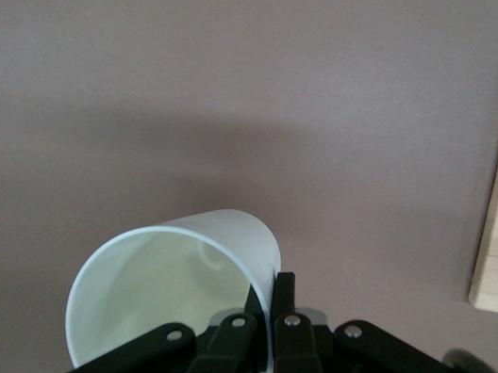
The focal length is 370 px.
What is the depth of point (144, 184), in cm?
35.2
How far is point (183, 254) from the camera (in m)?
0.200
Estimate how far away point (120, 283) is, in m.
0.153
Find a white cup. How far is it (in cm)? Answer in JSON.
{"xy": [187, 269], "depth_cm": 20.0}
